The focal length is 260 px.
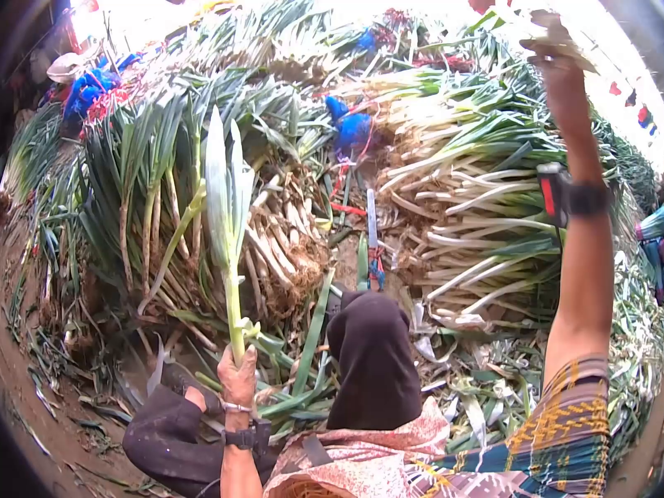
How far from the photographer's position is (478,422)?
23.84 inches

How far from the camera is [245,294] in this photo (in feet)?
2.629

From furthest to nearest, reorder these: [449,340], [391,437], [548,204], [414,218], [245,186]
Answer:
[414,218]
[449,340]
[245,186]
[391,437]
[548,204]

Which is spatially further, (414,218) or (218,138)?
(414,218)

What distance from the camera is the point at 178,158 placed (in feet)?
2.215

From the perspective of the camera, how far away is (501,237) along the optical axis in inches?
30.82

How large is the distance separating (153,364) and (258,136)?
0.871 metres

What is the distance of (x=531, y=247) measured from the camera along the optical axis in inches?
29.24

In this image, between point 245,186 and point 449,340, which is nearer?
point 245,186

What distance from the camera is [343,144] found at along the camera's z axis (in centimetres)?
104.5

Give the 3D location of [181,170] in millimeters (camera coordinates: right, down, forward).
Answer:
(-474, -239, 669)

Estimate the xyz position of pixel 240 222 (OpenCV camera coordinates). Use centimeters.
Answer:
(-18.7, -5.2, 49.4)

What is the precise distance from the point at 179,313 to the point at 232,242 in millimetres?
431

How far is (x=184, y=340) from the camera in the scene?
705 mm

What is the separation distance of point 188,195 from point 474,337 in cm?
105.8

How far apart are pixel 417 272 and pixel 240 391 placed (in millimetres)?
694

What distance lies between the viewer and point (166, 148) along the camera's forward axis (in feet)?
2.017

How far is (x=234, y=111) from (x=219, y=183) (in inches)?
16.80

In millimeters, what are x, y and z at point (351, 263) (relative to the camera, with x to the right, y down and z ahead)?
(70, 52, 903)

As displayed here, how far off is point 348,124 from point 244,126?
485 millimetres

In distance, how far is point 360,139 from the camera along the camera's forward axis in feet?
3.329

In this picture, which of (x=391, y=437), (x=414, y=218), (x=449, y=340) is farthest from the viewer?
(x=414, y=218)
